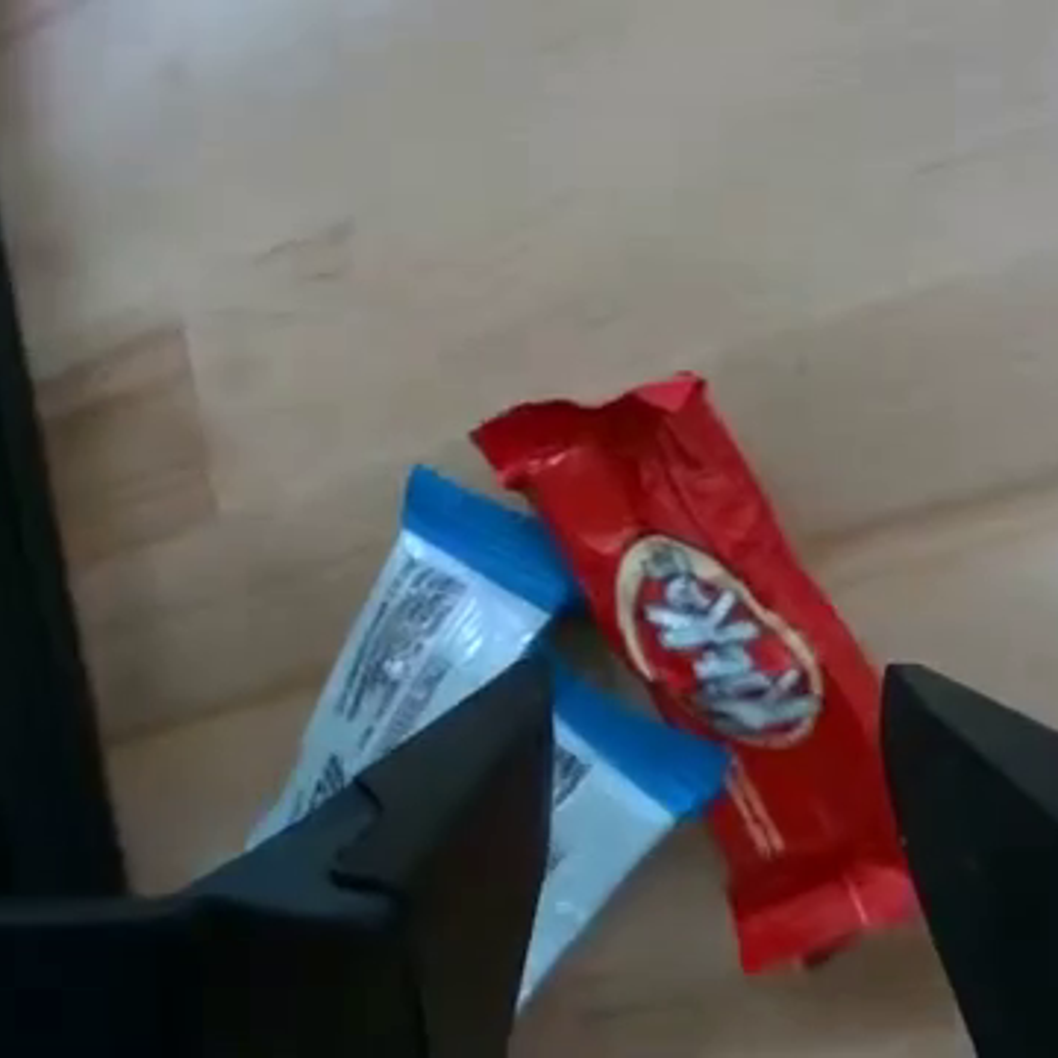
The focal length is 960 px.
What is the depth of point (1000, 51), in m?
0.138
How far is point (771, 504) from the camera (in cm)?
14.3
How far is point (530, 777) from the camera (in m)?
0.089
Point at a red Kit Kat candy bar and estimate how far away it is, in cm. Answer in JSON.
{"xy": [630, 468], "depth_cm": 13.4}
